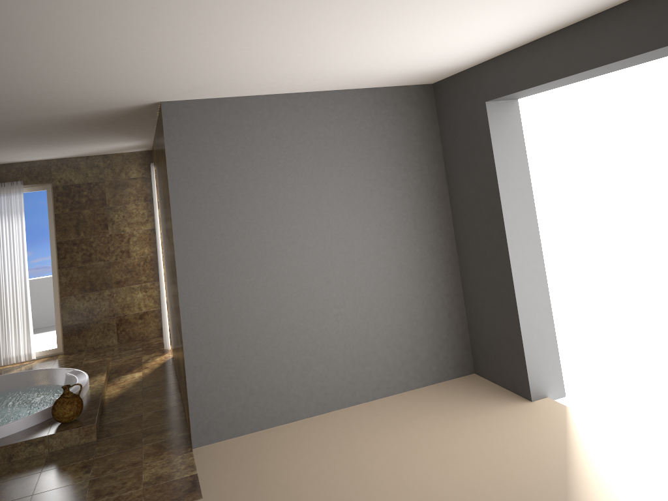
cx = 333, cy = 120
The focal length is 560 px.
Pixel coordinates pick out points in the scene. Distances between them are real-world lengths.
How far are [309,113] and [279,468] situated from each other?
2.50m

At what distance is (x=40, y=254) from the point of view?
21133 millimetres

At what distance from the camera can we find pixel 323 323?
14.5 feet

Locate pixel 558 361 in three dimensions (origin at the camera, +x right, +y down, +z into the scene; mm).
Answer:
(1661, 1786, 4180)

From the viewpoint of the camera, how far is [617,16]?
3.09 meters

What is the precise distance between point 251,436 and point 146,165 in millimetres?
4525

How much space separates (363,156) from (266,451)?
88.6 inches

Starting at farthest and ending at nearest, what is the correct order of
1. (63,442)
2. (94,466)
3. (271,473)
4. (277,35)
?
(63,442) → (94,466) → (271,473) → (277,35)

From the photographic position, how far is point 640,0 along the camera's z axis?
2943mm

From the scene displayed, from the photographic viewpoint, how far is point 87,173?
297 inches

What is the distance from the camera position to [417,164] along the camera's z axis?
4.87 metres

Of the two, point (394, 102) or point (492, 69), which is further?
point (394, 102)

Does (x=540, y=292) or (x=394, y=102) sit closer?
(x=540, y=292)

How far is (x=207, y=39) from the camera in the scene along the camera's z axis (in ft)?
9.05

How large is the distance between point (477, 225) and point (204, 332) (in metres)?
2.26

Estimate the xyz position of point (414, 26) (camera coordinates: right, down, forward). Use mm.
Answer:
(428, -502, 2998)

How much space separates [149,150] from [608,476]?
6455mm

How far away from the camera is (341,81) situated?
4380mm

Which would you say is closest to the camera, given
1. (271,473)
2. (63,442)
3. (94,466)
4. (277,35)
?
(277,35)

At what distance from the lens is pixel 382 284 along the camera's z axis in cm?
461

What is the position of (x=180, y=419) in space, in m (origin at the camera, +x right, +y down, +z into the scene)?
(-1.24, 2.41, 4.56)

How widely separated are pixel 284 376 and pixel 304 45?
2621mm
